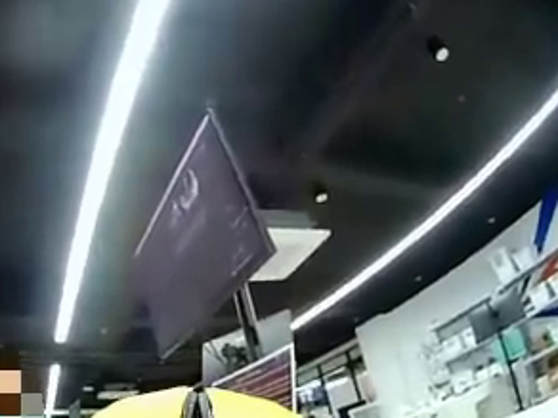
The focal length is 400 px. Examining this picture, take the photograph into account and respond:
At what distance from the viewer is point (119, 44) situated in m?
1.903

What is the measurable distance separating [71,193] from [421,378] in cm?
481.1

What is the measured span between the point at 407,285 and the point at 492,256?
4.185 feet

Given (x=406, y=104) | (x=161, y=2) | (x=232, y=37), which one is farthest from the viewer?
(x=406, y=104)

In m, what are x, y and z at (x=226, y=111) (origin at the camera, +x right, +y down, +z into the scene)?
(-0.318, -0.612, 2.464)

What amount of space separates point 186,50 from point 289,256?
6.961ft

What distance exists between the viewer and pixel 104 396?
4.867 m

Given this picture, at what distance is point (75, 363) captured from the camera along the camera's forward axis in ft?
15.431

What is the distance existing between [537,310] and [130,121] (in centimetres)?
497.3

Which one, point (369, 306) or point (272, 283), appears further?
point (369, 306)

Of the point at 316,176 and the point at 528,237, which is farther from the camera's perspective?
the point at 528,237

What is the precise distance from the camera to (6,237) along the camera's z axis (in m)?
2.726

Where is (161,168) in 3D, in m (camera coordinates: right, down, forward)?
(-0.805, -0.280, 2.689)

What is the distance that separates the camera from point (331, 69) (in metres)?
2.411

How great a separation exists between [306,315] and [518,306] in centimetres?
264.1

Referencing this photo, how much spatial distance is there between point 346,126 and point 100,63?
1710mm

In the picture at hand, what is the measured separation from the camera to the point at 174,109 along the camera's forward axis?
2347 millimetres

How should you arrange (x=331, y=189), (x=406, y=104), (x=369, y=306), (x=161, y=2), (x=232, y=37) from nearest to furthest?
(x=161, y=2)
(x=232, y=37)
(x=406, y=104)
(x=331, y=189)
(x=369, y=306)

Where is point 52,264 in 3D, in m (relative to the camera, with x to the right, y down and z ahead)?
(-1.991, 0.507, 3.157)

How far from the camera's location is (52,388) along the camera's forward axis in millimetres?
4730

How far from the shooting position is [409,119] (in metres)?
2.930

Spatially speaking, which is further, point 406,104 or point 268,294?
point 268,294

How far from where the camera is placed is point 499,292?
15.400 feet
